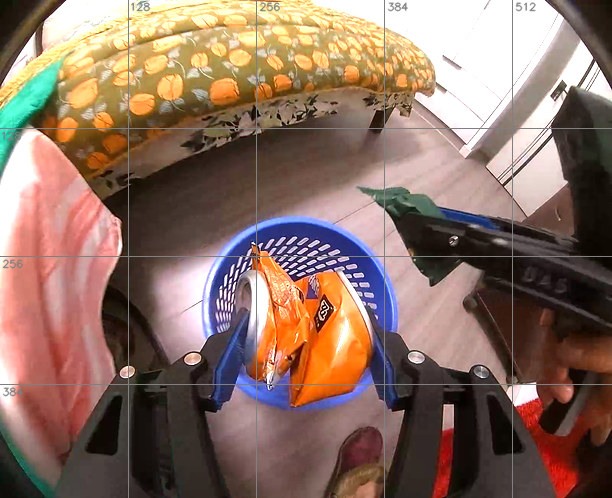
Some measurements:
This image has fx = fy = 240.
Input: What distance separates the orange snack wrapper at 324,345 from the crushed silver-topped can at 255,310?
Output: around 34 mm
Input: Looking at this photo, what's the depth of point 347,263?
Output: around 371 mm
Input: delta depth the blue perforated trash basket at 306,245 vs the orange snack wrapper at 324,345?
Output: around 287 mm
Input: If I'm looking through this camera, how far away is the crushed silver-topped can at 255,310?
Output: around 100 mm
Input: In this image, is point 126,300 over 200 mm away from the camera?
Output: yes
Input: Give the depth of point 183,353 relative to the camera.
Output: around 430 mm
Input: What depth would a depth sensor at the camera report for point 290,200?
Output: around 656 mm
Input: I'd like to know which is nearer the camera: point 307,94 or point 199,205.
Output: point 307,94
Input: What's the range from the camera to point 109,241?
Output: around 272 mm
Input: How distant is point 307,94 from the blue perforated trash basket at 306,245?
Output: around 316 mm
